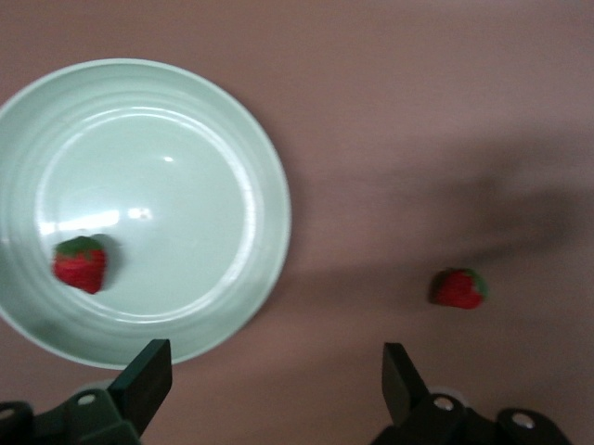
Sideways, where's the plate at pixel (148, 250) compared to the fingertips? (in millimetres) Left by 96 mm.
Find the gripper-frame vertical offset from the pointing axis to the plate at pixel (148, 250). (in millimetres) Up by 37 mm.
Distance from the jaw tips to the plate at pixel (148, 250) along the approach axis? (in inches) 3.6 in.
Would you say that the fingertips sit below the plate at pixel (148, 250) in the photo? Yes.
